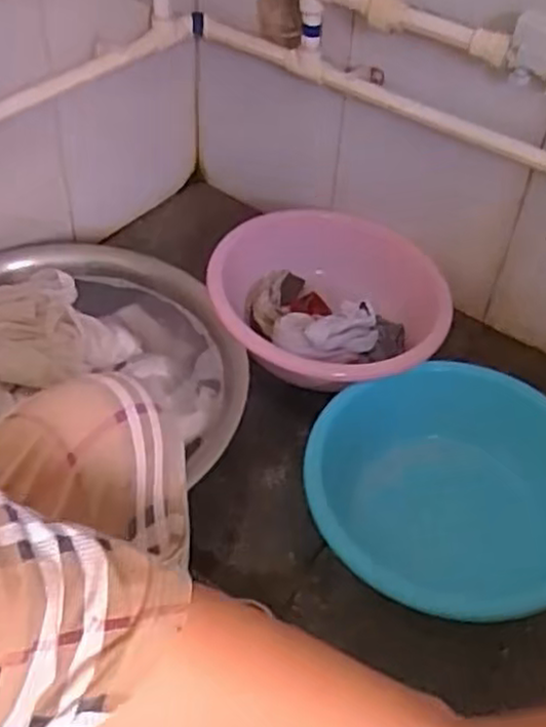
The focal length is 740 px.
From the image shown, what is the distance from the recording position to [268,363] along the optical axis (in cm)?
95.7

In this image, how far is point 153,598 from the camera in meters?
0.324

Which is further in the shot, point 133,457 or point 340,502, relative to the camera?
point 340,502

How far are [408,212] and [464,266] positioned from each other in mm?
119

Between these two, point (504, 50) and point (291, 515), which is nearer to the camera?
point (504, 50)

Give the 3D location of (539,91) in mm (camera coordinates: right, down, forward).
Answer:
(310, -317, 821)

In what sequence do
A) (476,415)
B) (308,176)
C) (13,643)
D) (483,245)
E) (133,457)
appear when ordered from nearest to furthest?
(13,643)
(133,457)
(476,415)
(483,245)
(308,176)

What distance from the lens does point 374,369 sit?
0.948 meters

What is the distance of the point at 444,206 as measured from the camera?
3.493 feet

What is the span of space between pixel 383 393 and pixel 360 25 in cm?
47.1

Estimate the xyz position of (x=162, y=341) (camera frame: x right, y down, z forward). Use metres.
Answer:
(-0.149, -0.031, 1.034)

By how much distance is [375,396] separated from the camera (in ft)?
3.068

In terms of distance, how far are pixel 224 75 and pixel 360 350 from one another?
0.474 meters

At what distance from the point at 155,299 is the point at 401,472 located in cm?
42.0

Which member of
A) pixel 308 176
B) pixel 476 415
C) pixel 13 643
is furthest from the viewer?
pixel 308 176

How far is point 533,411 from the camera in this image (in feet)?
2.826

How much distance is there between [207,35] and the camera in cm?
105.1

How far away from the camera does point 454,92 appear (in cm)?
91.3

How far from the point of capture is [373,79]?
0.979 metres

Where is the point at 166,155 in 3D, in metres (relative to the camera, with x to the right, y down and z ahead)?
(-0.185, -0.365, 1.289)

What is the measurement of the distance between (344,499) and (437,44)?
1.805 feet

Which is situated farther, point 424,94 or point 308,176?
point 308,176

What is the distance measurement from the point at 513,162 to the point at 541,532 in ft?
1.519
